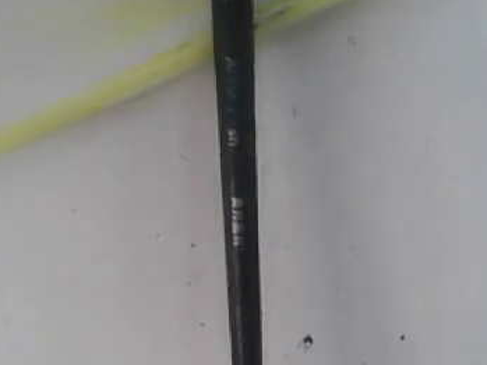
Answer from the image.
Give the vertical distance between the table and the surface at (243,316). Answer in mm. About 24 mm
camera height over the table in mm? About 209 mm
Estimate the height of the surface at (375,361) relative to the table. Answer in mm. About 0 mm
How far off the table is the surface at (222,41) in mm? About 20 mm
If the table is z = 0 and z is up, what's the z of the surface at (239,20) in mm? About 20 mm
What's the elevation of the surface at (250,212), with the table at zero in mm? About 24 mm
